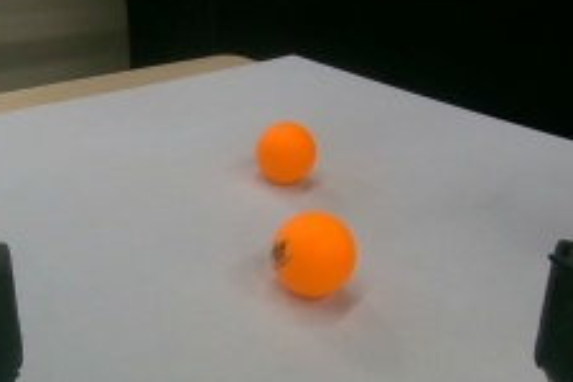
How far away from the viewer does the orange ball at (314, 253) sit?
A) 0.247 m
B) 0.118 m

A)

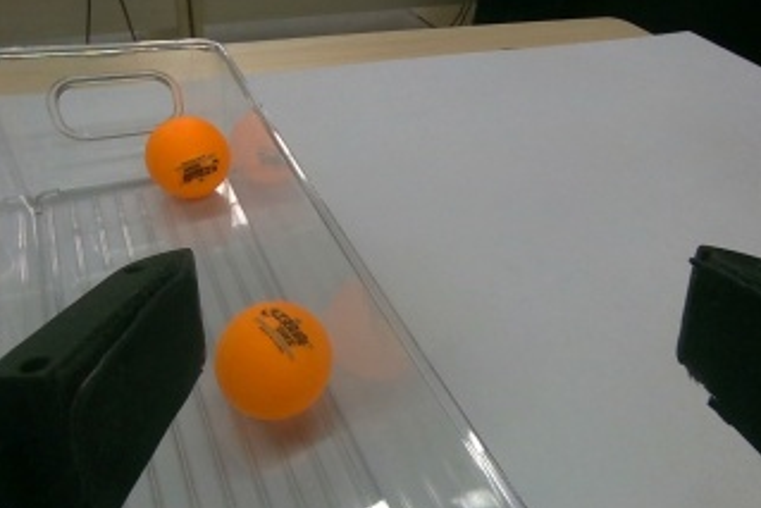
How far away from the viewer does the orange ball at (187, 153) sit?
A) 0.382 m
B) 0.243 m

B)

